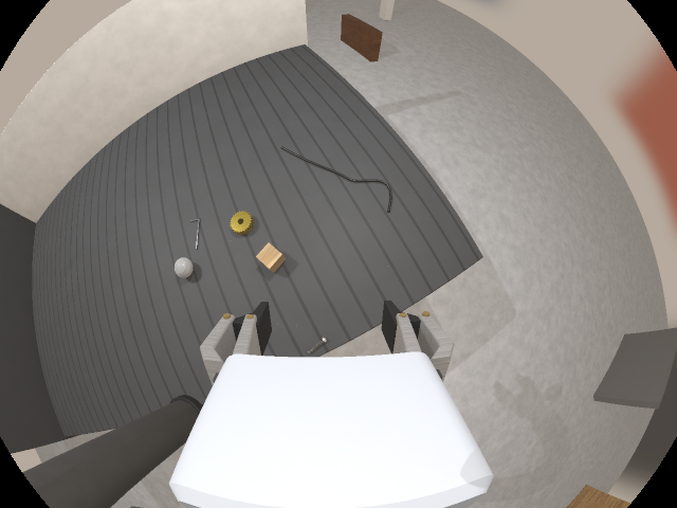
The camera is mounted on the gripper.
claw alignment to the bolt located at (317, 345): left: 2 cm, down: 17 cm
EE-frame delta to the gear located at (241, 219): left: 17 cm, up: 3 cm, forward: 31 cm
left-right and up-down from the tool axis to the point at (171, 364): left: 32 cm, down: 23 cm
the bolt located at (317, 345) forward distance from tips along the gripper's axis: 19 cm
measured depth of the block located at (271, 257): 40 cm
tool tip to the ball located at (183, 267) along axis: 24 cm
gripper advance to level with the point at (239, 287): 25 cm
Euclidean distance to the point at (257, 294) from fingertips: 29 cm
